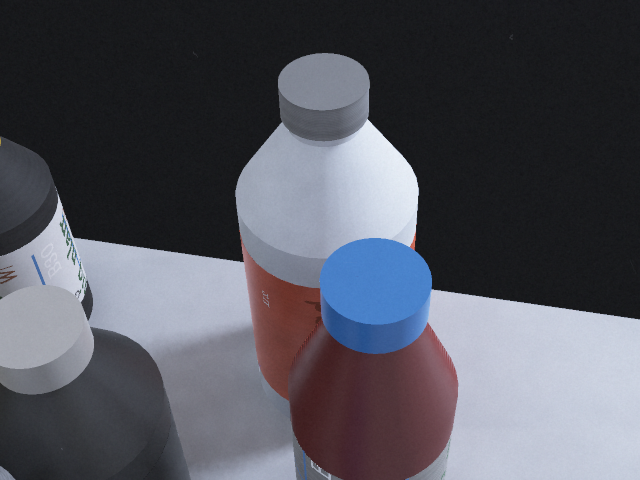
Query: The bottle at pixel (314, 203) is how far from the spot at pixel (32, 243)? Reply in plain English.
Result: Roughly 0.140 m in a straight line.
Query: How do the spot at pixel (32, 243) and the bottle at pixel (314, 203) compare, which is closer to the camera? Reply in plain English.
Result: The bottle at pixel (314, 203).
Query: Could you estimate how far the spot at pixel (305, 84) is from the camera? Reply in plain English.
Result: The camera is 0.294 m from the spot at pixel (305, 84).
